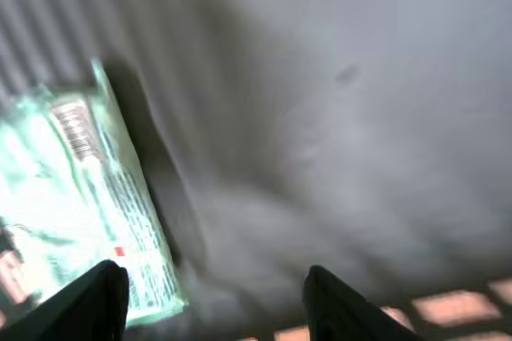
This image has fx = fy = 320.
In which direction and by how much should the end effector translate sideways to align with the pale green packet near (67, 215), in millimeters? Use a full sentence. The lateral move that lines the hand up with the pale green packet near (67, 215) is 64mm left.
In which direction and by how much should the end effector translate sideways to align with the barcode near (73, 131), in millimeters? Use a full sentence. The lateral move that lines the hand up with the barcode near (73, 131) is 56mm left.
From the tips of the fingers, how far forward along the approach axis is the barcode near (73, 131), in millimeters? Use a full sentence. Counting only the direction the gripper points, the barcode near (73, 131) is ahead of the jaw tips by 51mm.
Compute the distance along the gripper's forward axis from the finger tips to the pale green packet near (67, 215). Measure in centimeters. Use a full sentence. Ignoring sideways offset, the pale green packet near (67, 215) is ahead of the fingertips along the gripper's axis by 4.5cm.
